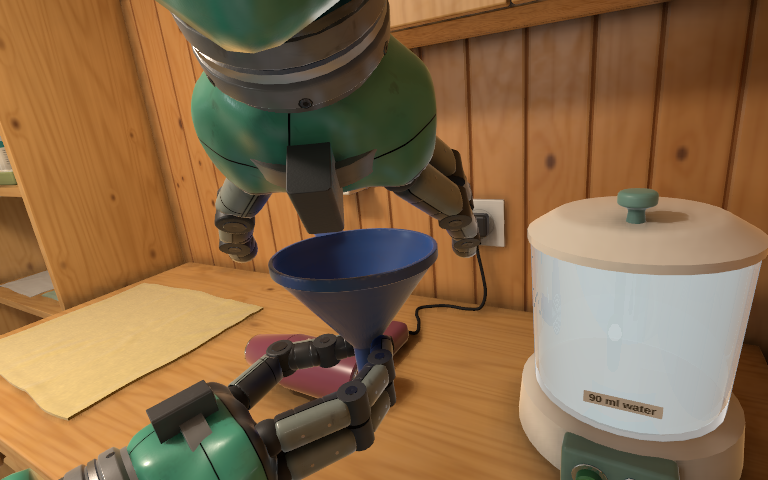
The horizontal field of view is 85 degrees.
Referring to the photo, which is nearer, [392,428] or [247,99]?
[247,99]

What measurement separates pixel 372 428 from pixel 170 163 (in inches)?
43.31

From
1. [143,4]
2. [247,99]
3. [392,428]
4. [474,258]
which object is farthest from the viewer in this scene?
[143,4]

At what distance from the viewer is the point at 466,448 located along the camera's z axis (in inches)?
18.13

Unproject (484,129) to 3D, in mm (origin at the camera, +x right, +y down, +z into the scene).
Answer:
(166, -182, 691)

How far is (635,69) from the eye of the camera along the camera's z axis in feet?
1.861

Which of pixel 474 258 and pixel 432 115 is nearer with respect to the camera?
pixel 432 115

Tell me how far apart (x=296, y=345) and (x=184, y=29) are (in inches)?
9.68

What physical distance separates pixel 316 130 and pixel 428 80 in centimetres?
4.7

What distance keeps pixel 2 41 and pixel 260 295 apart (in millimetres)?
733

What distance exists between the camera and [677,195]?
1.922 feet

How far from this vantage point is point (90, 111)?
99.9 cm

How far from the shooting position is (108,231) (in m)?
1.051

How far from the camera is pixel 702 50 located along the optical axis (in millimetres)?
527

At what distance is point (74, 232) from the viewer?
38.85 inches

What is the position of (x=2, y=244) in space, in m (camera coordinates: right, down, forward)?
(-1.206, 0.014, 1.324)

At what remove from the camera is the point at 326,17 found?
0.098m

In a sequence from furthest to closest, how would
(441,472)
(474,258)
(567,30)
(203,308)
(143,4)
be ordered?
(143,4) → (203,308) → (474,258) → (567,30) → (441,472)

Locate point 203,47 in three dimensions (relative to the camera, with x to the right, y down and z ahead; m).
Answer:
(-0.045, -0.048, 0.105)

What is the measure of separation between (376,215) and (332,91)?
733 millimetres

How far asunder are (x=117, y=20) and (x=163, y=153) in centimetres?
33.0

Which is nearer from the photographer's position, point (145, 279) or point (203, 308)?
point (203, 308)

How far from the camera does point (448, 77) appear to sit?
2.281 ft
